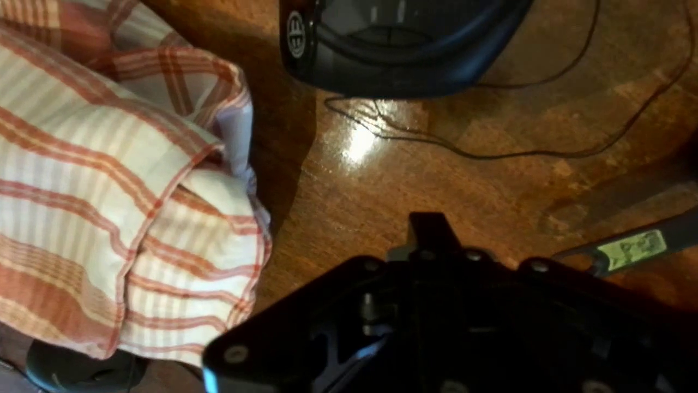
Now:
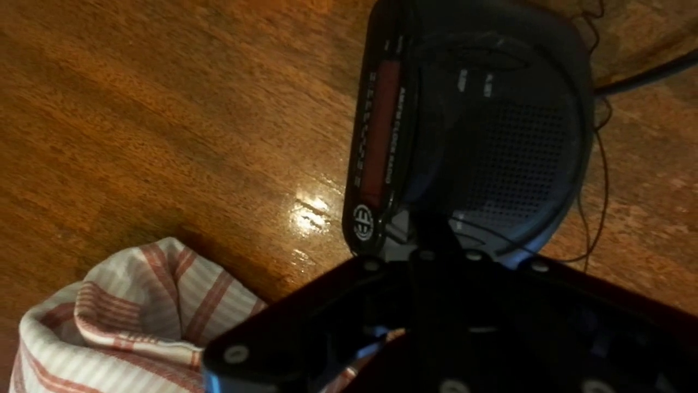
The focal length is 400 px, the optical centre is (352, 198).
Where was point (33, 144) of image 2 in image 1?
out of view
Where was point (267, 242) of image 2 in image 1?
out of view
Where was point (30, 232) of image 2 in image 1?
out of view
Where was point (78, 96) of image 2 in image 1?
out of view
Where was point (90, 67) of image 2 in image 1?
out of view
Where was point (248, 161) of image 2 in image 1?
out of view
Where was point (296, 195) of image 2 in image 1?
out of view
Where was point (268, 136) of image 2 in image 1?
out of view
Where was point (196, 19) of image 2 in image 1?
out of view
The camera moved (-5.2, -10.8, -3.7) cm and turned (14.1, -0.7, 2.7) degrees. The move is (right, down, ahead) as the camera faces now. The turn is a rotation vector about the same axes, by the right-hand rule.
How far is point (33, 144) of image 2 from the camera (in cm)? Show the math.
In image 1: out of view, so can't triangulate
Estimated depth: about 25.1 cm
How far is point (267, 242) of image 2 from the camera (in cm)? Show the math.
In image 1: out of view, so can't triangulate
Estimated depth: about 24.9 cm
